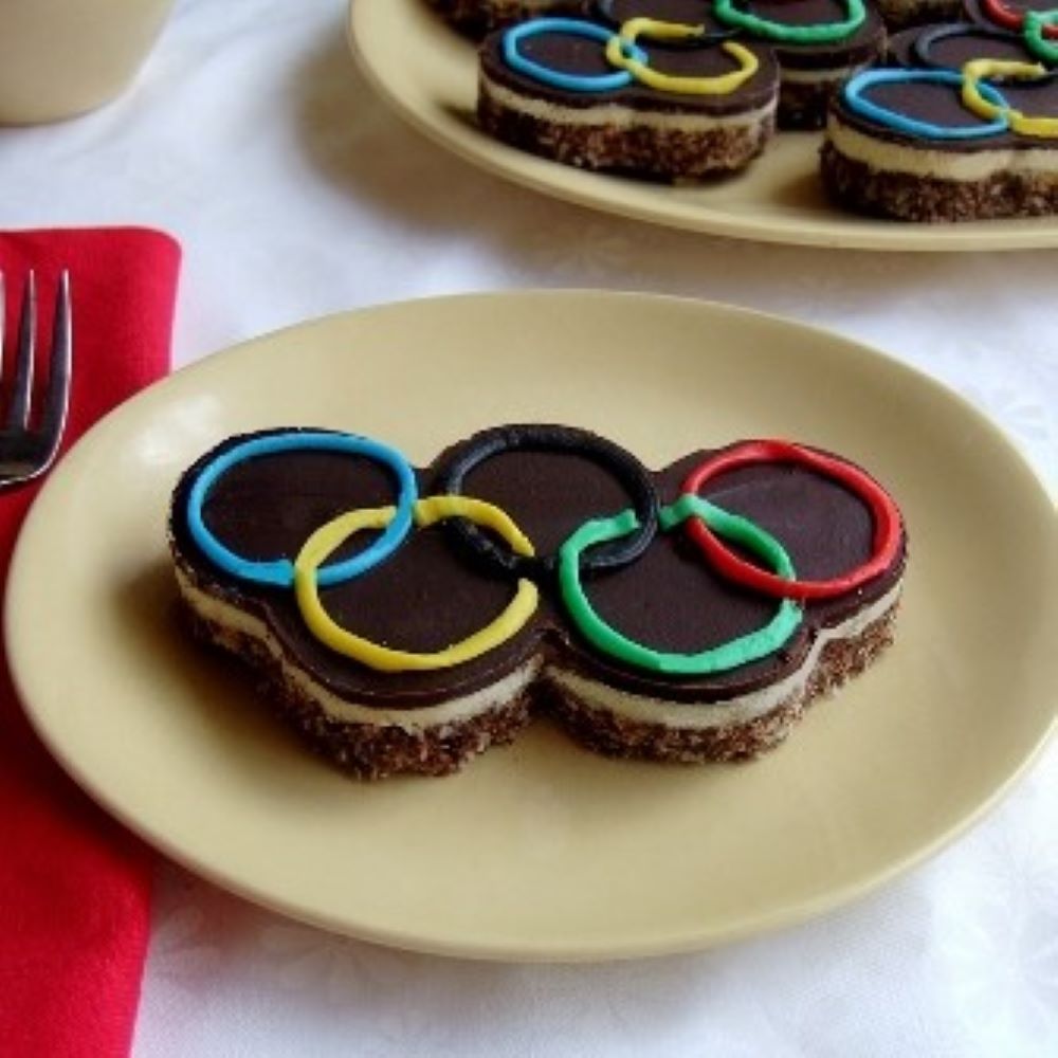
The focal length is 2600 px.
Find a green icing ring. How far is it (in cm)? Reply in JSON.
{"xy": [662, 658], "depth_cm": 45.6}
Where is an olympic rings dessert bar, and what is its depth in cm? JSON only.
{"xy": [533, 588], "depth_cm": 46.8}
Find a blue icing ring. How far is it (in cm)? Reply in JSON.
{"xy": [301, 444], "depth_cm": 49.6}
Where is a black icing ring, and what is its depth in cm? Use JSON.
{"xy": [561, 444], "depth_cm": 50.1}
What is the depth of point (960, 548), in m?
0.51
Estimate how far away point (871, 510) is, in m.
0.49
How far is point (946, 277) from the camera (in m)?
0.62
